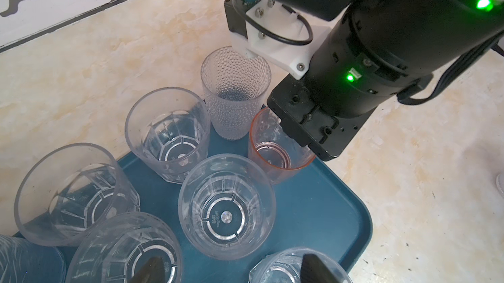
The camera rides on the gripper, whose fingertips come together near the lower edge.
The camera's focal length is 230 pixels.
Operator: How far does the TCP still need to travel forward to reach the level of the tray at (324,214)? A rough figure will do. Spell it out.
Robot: Six inches.
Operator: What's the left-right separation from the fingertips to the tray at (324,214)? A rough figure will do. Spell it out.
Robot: Five inches to the right.
